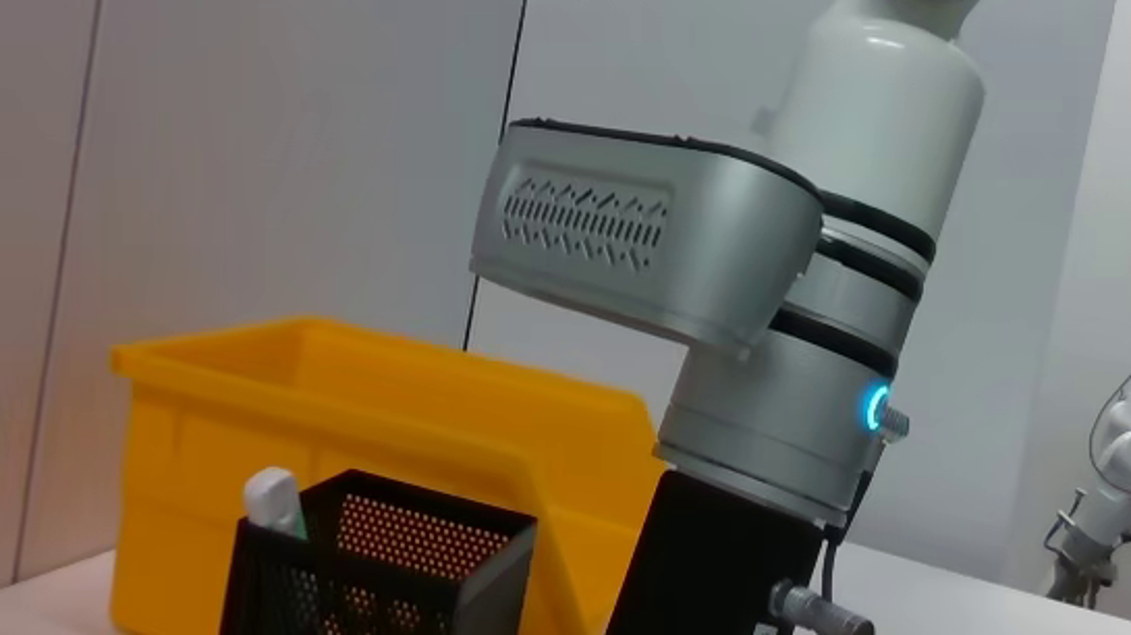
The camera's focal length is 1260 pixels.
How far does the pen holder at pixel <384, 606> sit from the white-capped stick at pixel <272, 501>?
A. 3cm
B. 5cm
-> B.
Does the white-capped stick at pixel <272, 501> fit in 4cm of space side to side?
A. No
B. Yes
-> B.
